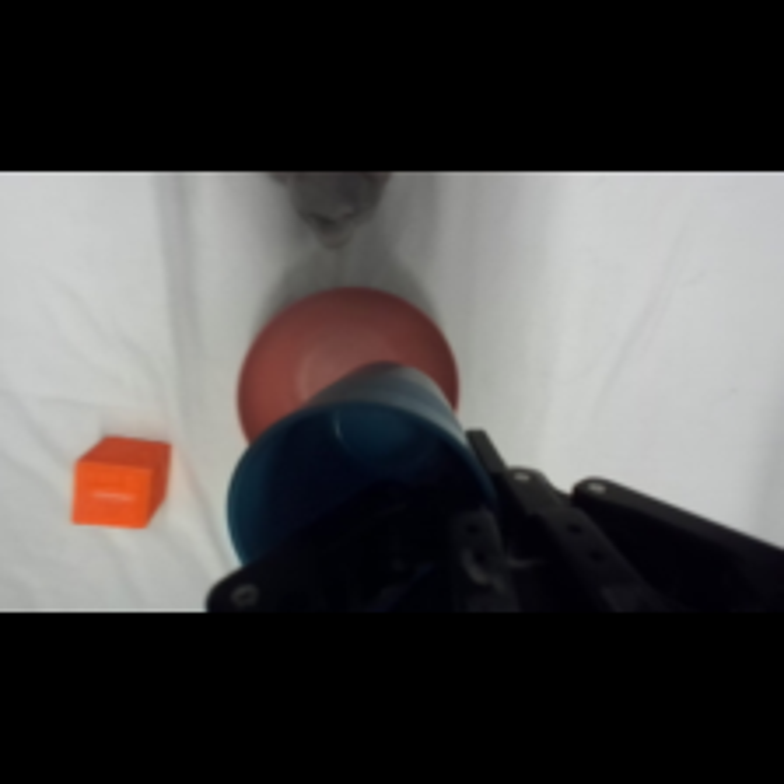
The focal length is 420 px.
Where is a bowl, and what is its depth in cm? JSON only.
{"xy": [344, 358], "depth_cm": 37.8}
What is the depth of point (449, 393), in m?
0.35
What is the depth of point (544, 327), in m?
0.40
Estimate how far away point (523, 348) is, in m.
0.41
